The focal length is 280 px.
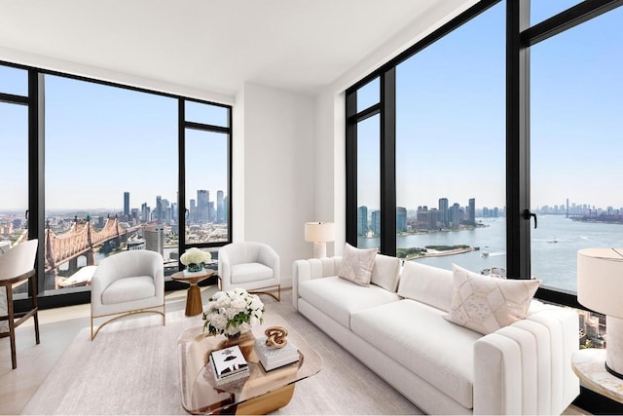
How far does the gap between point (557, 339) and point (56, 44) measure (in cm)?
519

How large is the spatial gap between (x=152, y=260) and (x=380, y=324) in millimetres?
2631

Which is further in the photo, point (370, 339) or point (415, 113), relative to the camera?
point (415, 113)

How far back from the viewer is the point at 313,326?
292 cm

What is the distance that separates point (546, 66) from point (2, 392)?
445 cm

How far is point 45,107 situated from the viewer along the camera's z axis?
3549mm

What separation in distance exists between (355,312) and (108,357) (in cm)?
207

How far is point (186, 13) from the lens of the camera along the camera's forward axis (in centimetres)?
272

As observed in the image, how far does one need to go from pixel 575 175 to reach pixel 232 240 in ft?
14.1

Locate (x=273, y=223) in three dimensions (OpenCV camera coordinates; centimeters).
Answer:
(-60, 24, 441)

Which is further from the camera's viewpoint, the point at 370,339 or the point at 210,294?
the point at 210,294

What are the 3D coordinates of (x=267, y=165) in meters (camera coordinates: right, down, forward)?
(-0.69, -0.66, 4.36)

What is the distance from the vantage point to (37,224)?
344 cm

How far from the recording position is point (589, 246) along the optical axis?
1881 mm

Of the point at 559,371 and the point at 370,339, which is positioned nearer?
the point at 559,371

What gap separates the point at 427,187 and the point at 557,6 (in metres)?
1.69

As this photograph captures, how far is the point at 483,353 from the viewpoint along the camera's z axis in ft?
4.48

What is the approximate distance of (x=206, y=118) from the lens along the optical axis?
181 inches

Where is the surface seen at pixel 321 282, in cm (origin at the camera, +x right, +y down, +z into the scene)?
(11, 81, 306)

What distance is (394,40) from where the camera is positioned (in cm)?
314

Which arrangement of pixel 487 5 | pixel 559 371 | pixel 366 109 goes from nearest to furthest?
pixel 559 371 → pixel 487 5 → pixel 366 109

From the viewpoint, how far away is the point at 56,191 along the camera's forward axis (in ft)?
11.9

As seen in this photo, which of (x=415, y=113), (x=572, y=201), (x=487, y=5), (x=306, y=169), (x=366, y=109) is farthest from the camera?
(x=306, y=169)
